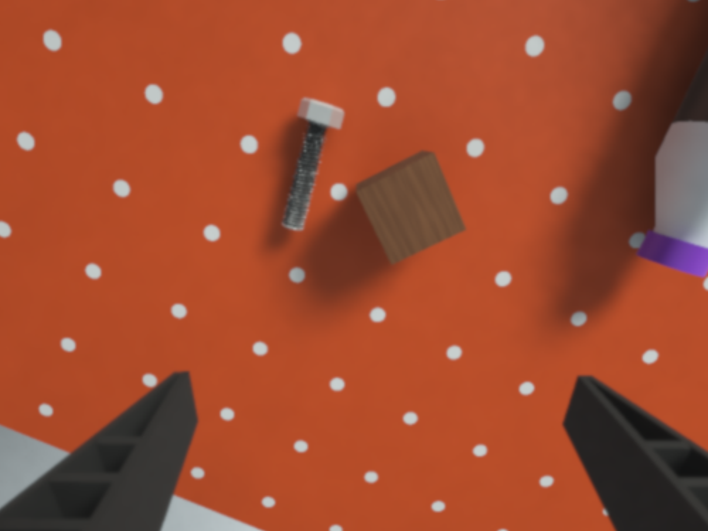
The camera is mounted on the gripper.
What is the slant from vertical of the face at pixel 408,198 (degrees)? ~90°.
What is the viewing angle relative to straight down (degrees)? ~15°.
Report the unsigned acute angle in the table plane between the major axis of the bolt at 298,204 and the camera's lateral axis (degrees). ~73°.
